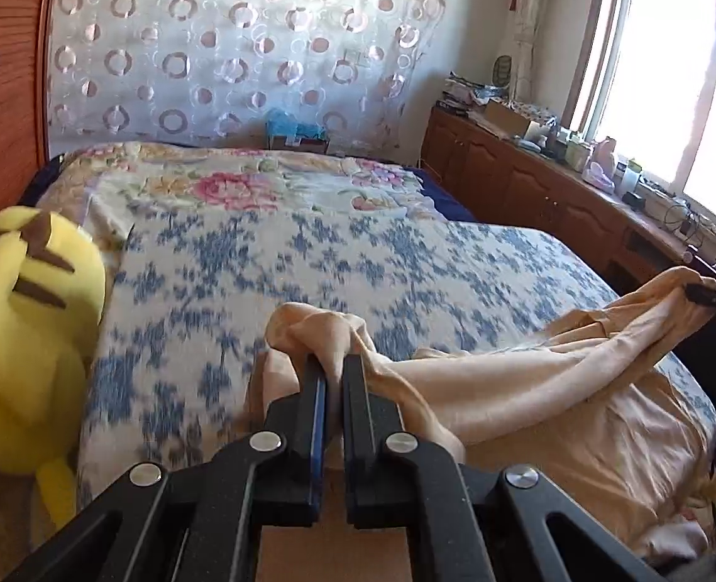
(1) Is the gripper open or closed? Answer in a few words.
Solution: Closed on the beige cloth.
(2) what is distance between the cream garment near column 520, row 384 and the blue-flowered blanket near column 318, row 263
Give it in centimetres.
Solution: ~26.9 centimeters
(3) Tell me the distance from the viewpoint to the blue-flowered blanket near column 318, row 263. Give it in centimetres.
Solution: ~39.4 centimeters
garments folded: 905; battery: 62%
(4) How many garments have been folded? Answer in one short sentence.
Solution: 905 garments have been folded.
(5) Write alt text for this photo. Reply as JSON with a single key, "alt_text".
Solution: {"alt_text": "A black gripper holds a beige cloth over a bed with a blue and white floral cover, with a yellow plush toy on the left and a wooden cabinet by a window on the right."}
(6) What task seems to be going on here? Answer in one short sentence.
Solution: A piece of clothing or cloth is being picked up and handled on a bed, perhaps to fold it.
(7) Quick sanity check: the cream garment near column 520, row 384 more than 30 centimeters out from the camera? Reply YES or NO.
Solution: NO
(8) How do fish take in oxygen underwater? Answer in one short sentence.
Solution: Most fish use their gills to take in oxygen from the water.
